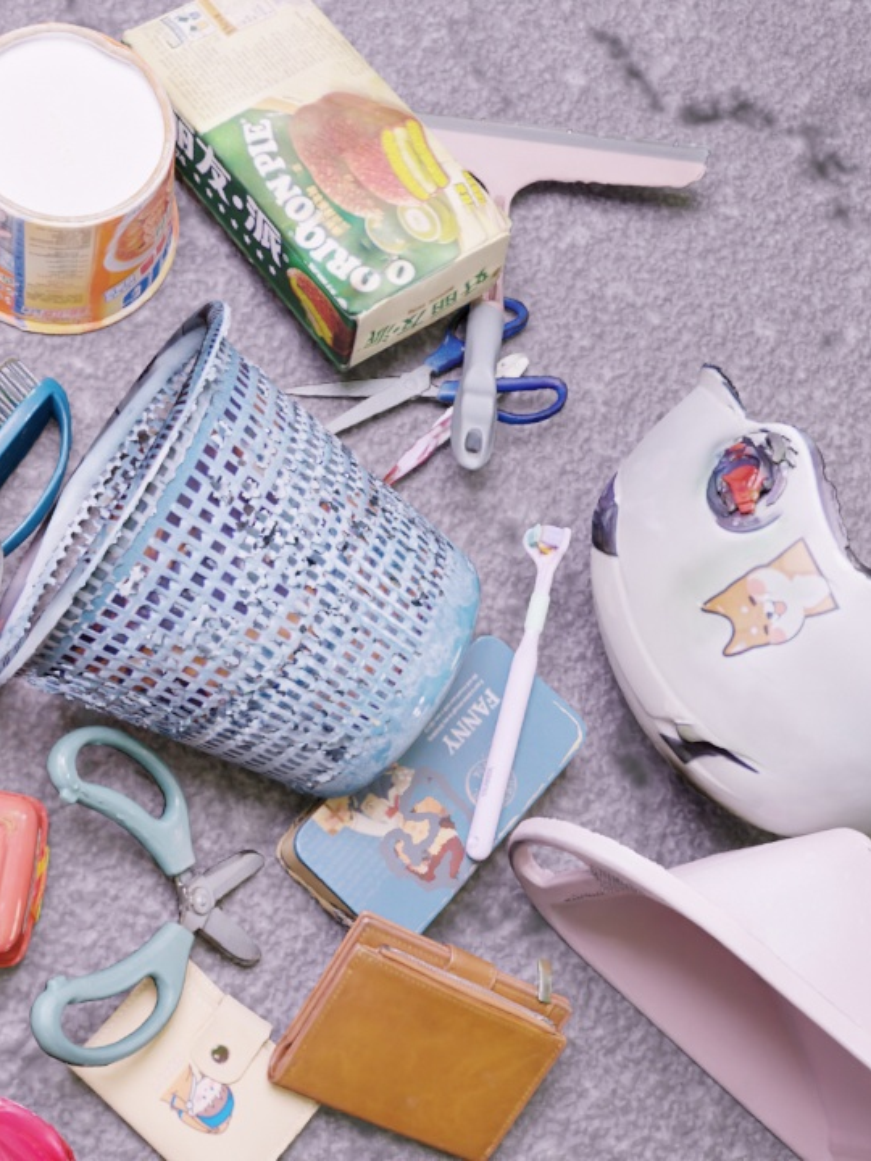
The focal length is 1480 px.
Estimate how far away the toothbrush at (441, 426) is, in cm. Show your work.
Edges: (384, 481), (527, 354)
Real size across the view ≈ 11.4 cm
Size in pixels = √((527 - 384)² + (481 - 354)²) = 191 px
Depth = focal length × real size / size in pixels = 1480 × 11.4 / 191 = 88.3 cm
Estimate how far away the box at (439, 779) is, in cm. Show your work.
Edges: (548, 685), (325, 911)
Real size across the view ≈ 17.5 cm
Size in pixels = √((548 - 325)² + (911 - 685)²) = 317 px
Depth = focal length × real size / size in pixels = 1480 × 17.5 / 317 = 81.7 cm
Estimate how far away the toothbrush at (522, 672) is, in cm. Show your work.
Edges: (551, 524), (469, 856)
Real size across the view ≈ 18.5 cm
Size in pixels = √((551 - 469)² + (856 - 524)²) = 342 px
Depth = focal length × real size / size in pixels = 1480 × 18.5 / 342 = 80.1 cm
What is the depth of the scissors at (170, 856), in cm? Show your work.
Edges: (123, 731), (100, 1066)
Real size across the view ≈ 17.1 cm
Size in pixels = √((123 - 100)² + (1066 - 731)²) = 336 px
Depth = focal length × real size / size in pixels = 1480 × 17.1 / 336 = 75.3 cm
